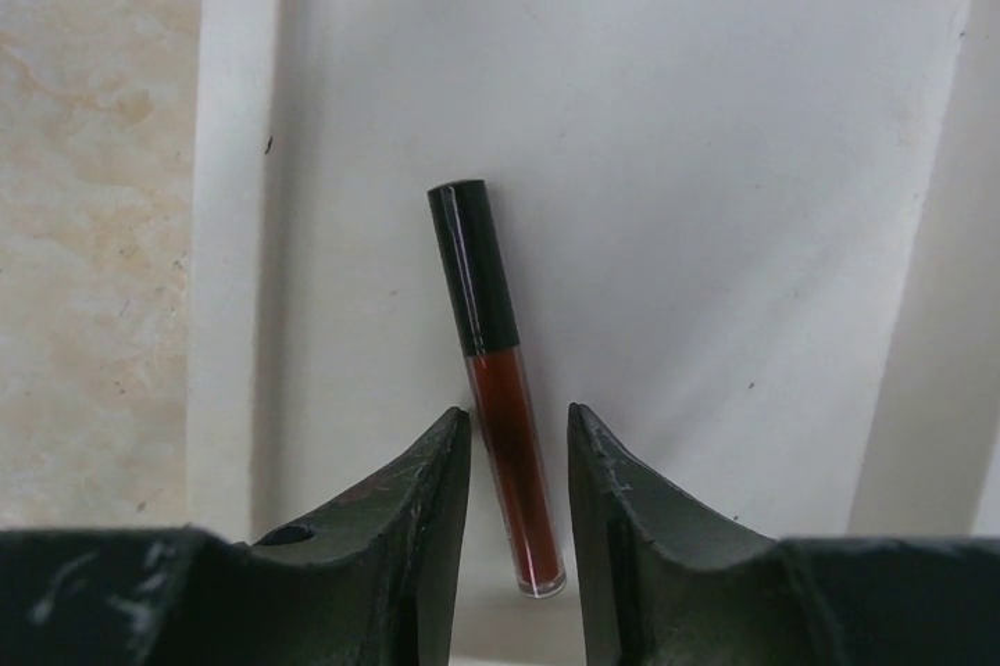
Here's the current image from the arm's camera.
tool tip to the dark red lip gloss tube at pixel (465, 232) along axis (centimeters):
2.4
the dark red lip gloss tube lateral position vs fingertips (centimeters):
left by 1.1
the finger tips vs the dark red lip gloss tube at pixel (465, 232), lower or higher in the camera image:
lower
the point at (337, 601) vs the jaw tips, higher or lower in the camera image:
lower
